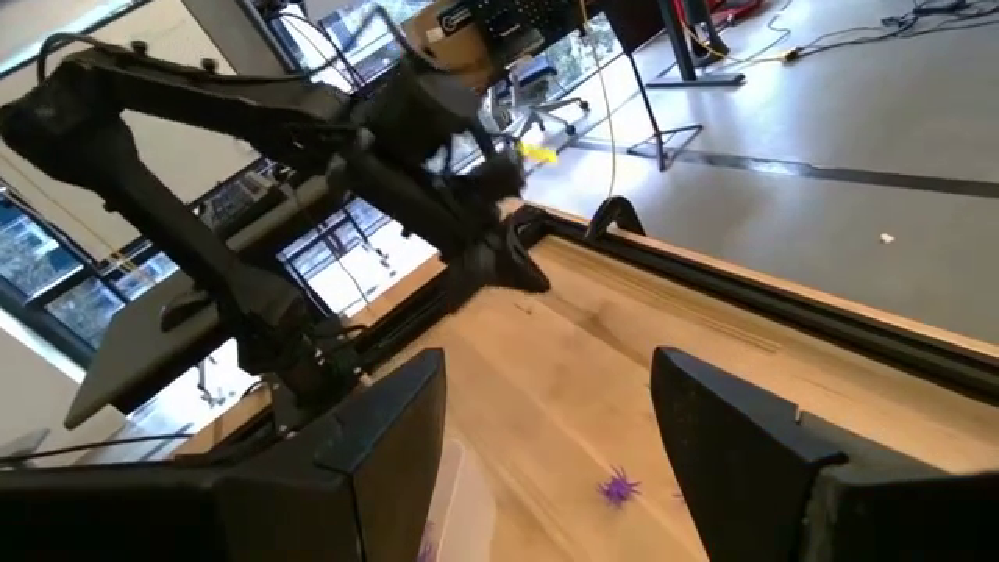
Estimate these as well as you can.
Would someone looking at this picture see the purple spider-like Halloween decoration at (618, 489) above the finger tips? no
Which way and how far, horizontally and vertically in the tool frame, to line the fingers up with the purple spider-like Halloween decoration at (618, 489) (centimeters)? right 6.8 and down 21.4
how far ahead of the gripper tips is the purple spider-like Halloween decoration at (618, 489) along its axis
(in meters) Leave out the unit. 0.193
